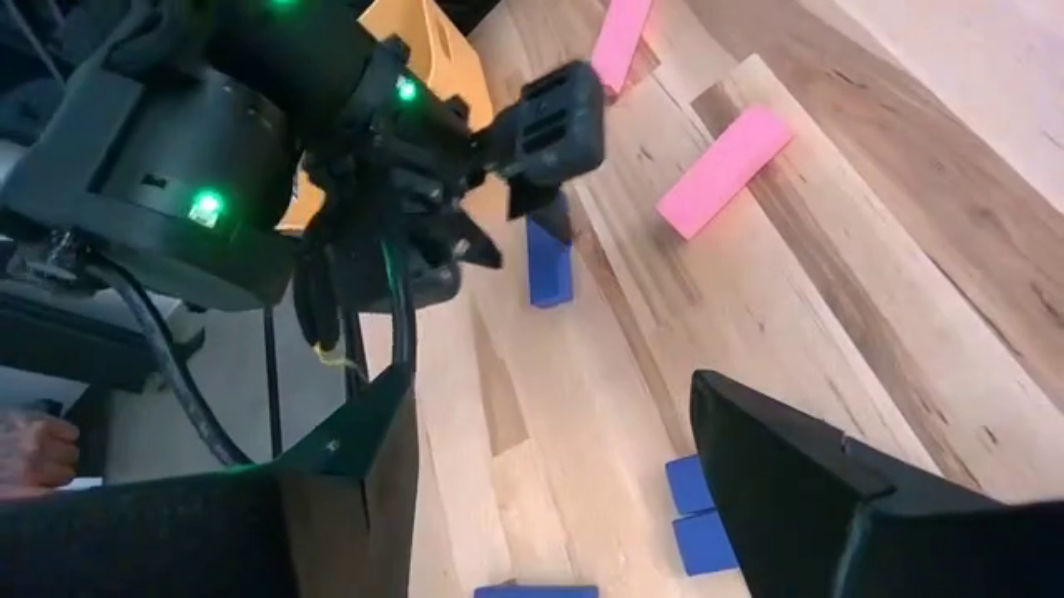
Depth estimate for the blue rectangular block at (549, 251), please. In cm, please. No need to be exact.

~35 centimetres

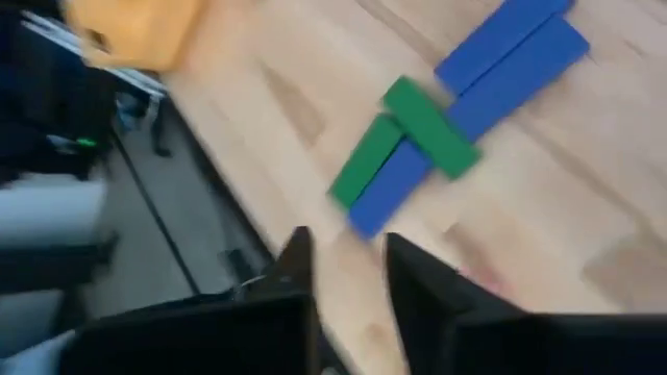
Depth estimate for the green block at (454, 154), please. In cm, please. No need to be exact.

~21 centimetres

